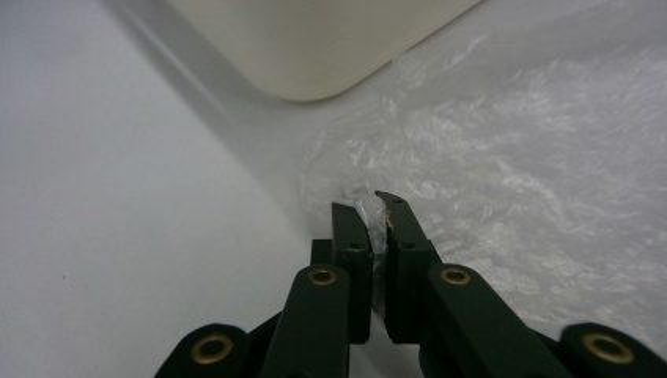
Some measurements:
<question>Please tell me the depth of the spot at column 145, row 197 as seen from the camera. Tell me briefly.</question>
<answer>Approximately 5.3 in.</answer>
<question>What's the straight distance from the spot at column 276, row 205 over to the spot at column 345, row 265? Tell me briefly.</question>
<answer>Approximately 2.2 in.</answer>
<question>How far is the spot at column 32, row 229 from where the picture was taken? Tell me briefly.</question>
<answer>Close to 5.2 in.</answer>
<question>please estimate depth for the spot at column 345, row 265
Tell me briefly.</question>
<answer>Approximately 3.0 in.</answer>
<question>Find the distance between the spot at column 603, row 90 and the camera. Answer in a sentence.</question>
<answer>I'd estimate 5.4 in.</answer>
